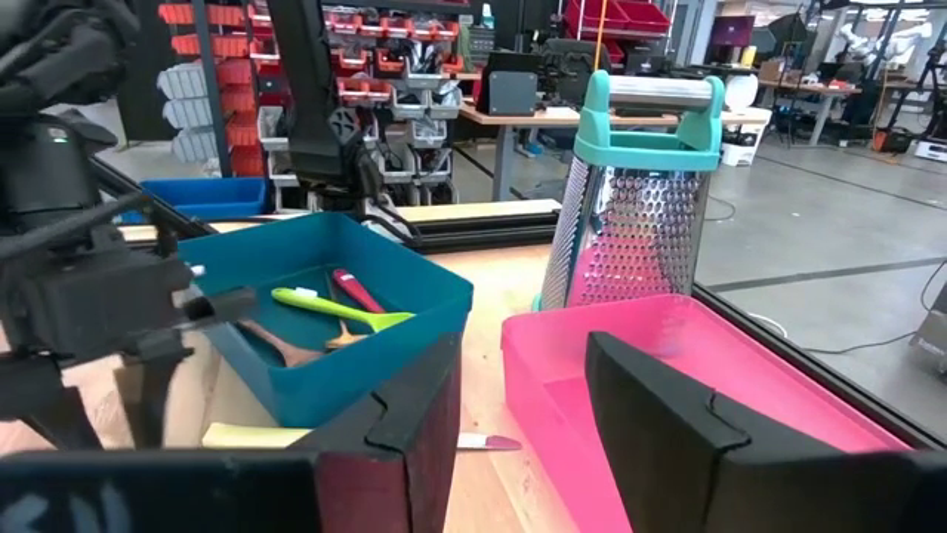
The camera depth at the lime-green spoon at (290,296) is 48cm.
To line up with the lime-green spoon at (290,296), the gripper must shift left.
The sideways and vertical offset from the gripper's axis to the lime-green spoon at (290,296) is 20cm left and 14cm down.
